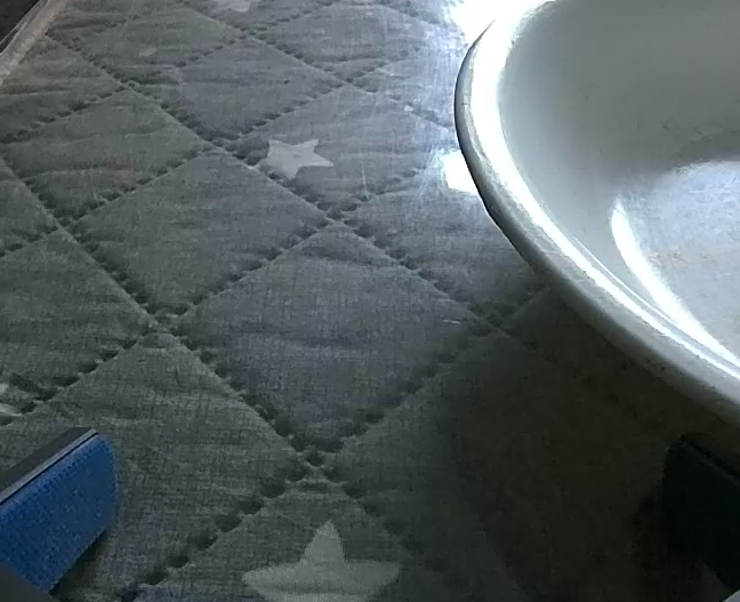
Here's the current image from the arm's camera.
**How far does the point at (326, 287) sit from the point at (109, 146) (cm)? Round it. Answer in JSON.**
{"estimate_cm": 9}

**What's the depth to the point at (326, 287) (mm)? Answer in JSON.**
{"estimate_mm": 198}

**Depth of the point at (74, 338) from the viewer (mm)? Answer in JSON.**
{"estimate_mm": 186}

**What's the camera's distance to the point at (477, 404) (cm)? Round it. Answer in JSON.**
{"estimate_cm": 17}

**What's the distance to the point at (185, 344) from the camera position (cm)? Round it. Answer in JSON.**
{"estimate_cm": 18}

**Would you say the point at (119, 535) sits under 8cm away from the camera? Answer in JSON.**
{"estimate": false}

